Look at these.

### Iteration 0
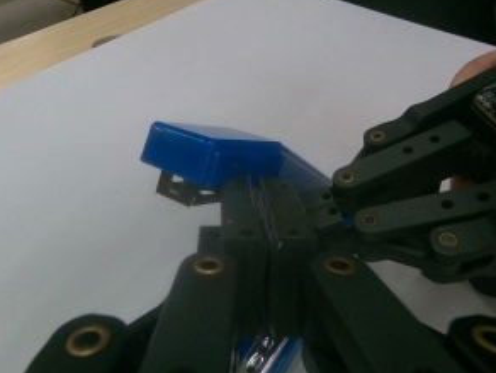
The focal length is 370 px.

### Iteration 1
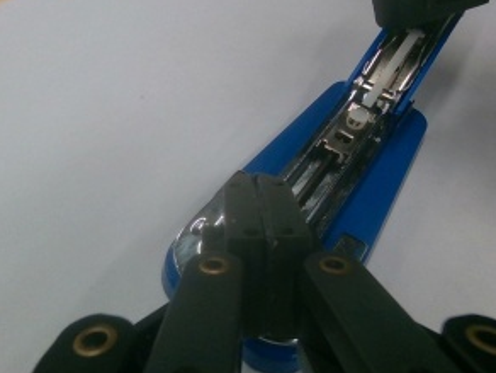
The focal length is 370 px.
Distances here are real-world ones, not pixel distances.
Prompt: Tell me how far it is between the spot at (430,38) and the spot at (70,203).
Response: 17.2 cm.

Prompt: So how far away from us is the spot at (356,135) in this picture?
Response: 13.7 cm.

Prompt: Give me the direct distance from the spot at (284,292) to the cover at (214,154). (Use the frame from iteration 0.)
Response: 5.1 cm.

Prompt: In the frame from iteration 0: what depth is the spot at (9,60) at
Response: 33.2 cm.

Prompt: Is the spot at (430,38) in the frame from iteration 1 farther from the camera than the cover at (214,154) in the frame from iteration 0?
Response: Yep.

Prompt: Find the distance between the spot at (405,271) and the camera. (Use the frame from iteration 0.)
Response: 20.6 cm.

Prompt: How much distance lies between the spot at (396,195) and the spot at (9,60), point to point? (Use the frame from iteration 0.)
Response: 36.2 cm.

